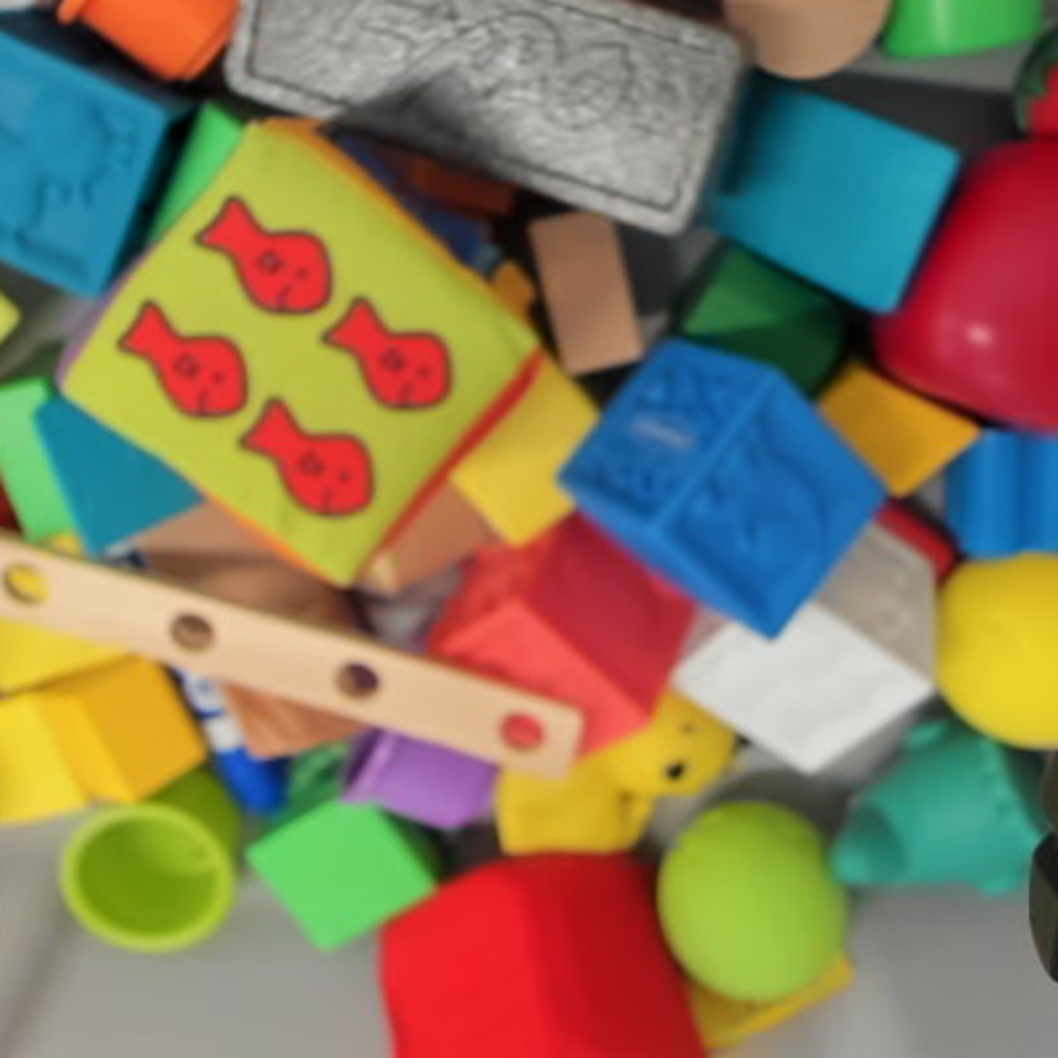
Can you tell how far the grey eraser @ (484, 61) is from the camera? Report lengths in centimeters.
32.8 centimeters

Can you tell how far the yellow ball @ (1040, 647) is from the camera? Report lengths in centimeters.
38.7 centimeters

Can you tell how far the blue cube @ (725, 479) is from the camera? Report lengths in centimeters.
33.5 centimeters

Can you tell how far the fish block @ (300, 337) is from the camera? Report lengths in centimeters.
29.1 centimeters

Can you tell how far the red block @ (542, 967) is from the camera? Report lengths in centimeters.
40.3 centimeters

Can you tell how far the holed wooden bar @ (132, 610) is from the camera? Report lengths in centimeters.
39.5 centimeters

